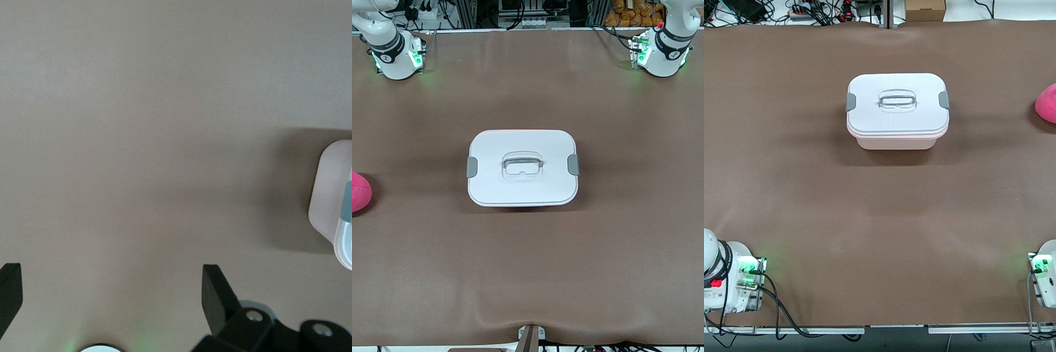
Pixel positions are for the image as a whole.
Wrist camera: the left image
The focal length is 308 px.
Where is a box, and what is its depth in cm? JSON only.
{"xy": [351, 208], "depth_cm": 47.3}
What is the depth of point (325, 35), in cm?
57.3
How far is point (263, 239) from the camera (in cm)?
65.4
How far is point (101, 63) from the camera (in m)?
0.587
